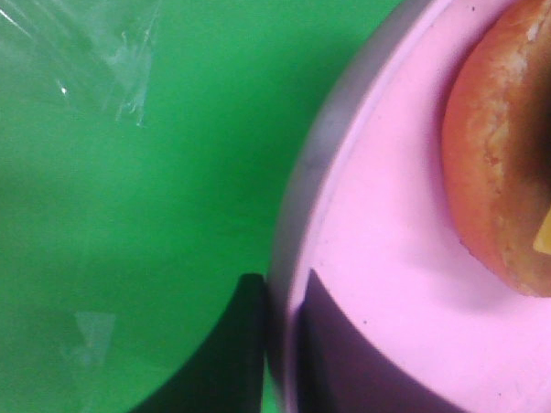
Q: camera to the spot at pixel column 386, row 139 distance pls
(Unit: cm)
A: about 12.4 cm
Q: How far from the camera would you say the spot at pixel column 98, row 224 is in cm?
A: about 19.3 cm
Q: The spot at pixel column 430, row 173 nearer to the lens than the spot at pixel column 110, row 185?
A: yep
Q: How far into the scene is the spot at pixel column 402, row 320, counting from the camera in cm?
A: about 14.2 cm
Q: Compare the spot at pixel column 306, row 333 with the spot at pixel column 131, row 54: which one is closer to the camera?
A: the spot at pixel column 306, row 333
